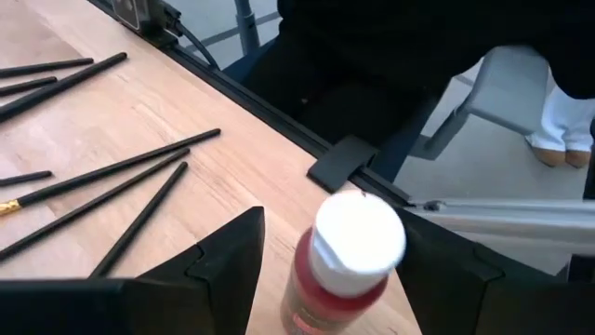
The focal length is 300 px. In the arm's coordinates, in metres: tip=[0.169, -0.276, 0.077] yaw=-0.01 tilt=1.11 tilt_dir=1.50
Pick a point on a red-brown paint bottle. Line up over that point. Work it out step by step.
Red-brown paint bottle: pixel (346, 265)
Spot straight below the gripper: (327, 222)
Error right in the image: about 0.001 m
Error up in the image: about -0.024 m
Image right, in the arm's axes = (cos(yaw), sin(yaw)) = (cos(-0.01), sin(-0.01)) = (1.000, -0.010)
Image up, in the arm's axes = (-sin(yaw), cos(yaw)) = (0.010, 1.000)
Move = error right * image right + error up * image up = 0.001 * (1.000, -0.010) + (-0.024) * (0.010, 1.000) = (0.001, -0.024) m
Goal = tip + move = (0.169, -0.276) + (0.001, -0.024) = (0.170, -0.300) m
Length of the move = sqrt(0.001^2 + (-0.024)^2) = 0.024 m
Already lined up (within 0.02 m)? 0.024 >= 0.02, so no
